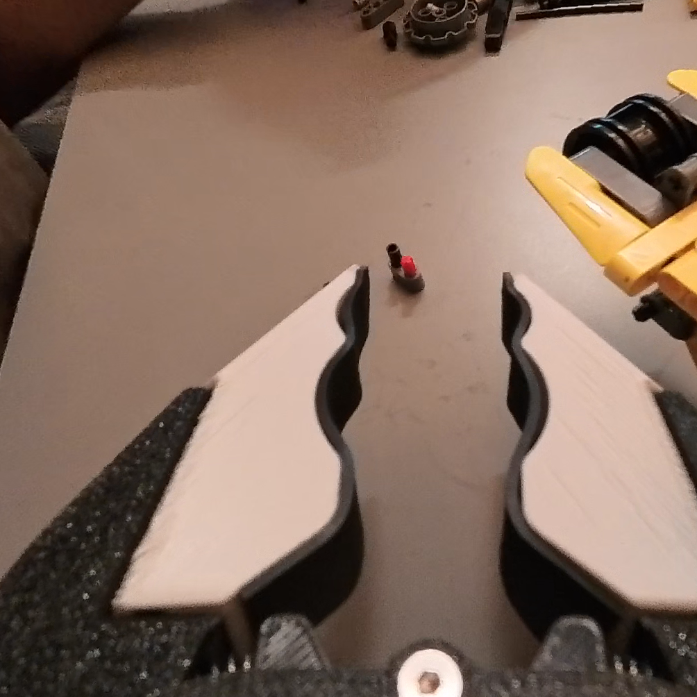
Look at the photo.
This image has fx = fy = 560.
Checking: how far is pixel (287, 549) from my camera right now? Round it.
7 cm
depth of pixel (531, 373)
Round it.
10 cm
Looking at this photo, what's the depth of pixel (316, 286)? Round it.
23 cm
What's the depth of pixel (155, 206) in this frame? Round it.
28 cm
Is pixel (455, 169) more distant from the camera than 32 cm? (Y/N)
N
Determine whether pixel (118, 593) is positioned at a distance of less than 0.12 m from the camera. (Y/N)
Y
